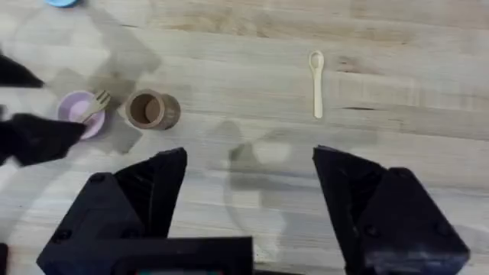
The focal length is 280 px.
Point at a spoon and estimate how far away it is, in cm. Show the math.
Location: (318, 82)
Edges: (316, 50), (316, 118)
Apparent size = 118 − 50 = 68 px
Physical size ≈ 11.2 cm
Distance = focal length × physical size / apparent size = 280 × 11.2 / 68 = 46.1 cm
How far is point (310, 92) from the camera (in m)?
0.462
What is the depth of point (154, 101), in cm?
43.8
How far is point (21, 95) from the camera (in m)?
0.463
